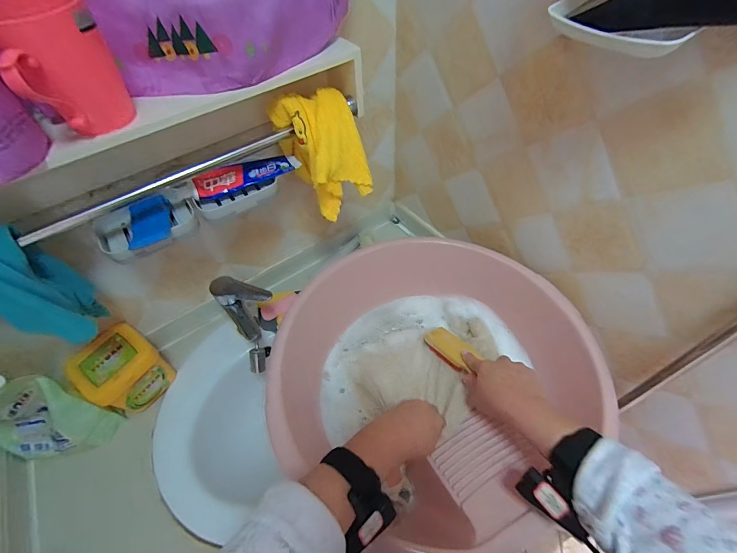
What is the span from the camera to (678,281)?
44.0cm

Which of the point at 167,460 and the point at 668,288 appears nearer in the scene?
the point at 668,288

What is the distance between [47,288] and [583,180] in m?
0.710

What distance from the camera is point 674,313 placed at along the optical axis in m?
0.464

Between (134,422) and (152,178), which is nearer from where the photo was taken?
(152,178)

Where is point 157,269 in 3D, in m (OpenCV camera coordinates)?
(-0.391, -0.012, 0.650)

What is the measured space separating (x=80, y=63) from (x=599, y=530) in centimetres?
63.5

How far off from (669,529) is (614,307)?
0.331 meters

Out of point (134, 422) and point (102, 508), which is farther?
point (134, 422)

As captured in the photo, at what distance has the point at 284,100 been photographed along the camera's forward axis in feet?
1.582

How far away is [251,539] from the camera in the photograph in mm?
266

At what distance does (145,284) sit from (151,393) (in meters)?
0.201

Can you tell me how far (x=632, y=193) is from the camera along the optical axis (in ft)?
1.430

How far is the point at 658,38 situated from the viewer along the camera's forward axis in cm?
28.9

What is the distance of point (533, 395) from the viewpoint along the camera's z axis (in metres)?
0.414

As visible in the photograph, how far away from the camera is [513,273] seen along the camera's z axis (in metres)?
0.591

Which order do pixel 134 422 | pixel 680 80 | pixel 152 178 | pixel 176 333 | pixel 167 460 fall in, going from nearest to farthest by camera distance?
pixel 680 80 < pixel 152 178 < pixel 167 460 < pixel 134 422 < pixel 176 333

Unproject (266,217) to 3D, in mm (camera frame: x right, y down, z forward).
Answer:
(-207, -120, 710)

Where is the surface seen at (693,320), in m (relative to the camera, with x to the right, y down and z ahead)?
(0.413, 0.056, 0.446)

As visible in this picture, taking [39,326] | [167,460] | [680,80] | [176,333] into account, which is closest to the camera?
[680,80]

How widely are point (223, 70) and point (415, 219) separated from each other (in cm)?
55.4

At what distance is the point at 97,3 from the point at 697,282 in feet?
2.439

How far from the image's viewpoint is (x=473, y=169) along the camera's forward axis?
631 millimetres
